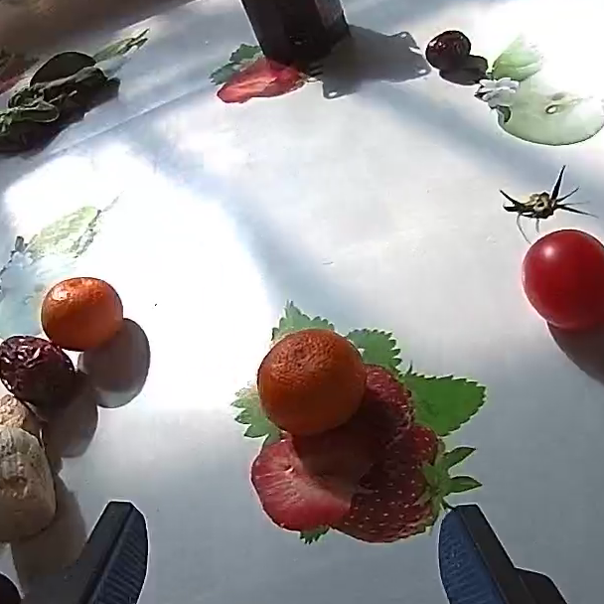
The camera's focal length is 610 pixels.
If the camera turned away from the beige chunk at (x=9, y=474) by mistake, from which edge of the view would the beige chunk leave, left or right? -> Left.
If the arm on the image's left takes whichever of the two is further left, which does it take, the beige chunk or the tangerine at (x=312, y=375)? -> The beige chunk.
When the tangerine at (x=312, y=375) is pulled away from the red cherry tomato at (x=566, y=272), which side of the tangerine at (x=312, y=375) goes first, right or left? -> Left.
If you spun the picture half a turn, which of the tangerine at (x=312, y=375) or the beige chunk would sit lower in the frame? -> The tangerine.
